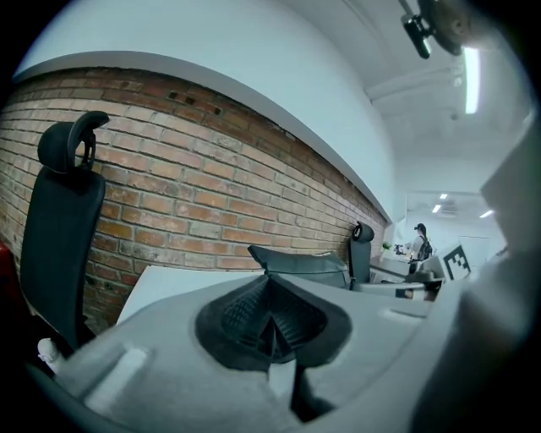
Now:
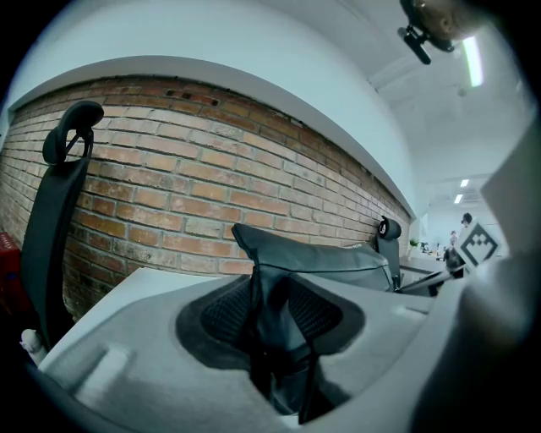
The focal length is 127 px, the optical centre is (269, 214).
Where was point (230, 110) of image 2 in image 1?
[231, 121]
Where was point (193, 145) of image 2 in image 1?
[196, 155]
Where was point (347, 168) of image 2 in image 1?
[331, 179]
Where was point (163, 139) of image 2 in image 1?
[167, 147]
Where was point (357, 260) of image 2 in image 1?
[324, 266]
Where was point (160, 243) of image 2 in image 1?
[166, 244]
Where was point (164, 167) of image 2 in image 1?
[169, 175]
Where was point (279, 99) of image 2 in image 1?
[278, 116]
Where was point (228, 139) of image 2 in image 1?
[229, 151]
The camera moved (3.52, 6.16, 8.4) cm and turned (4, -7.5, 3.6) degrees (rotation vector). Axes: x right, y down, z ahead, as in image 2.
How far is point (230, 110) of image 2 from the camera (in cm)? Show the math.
Match in image 1: (231, 121)
Lens distortion: too large to triangulate
Depth by eye ≈ 40.0 cm
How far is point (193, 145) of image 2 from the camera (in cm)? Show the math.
Match in image 1: (196, 155)
Lens distortion: too large to triangulate
Depth by eye ≈ 35.5 cm
